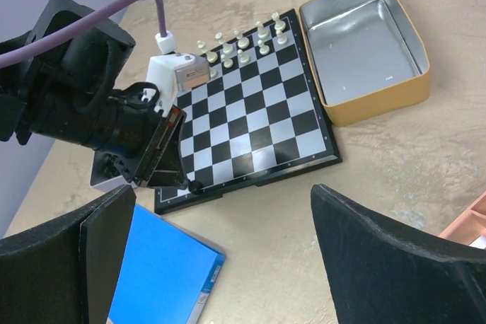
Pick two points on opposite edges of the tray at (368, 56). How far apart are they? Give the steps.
Real size ≈ 13.4 cm
Opposite edges: (312, 65), (416, 32)
Size in the image = √((416 - 312)² + (65 - 32)²) = 109 px
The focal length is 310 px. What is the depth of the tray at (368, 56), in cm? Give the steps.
Depth = focal length · real size / size in the image = 310 · 13.4 / 109 = 38.1 cm
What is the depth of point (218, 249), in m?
0.408
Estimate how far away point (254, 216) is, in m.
0.402
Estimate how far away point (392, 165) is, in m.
0.342
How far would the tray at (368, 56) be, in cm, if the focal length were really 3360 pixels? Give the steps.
Depth = focal length · real size / size in the image = 3360 · 13.4 / 109 = 413.1 cm
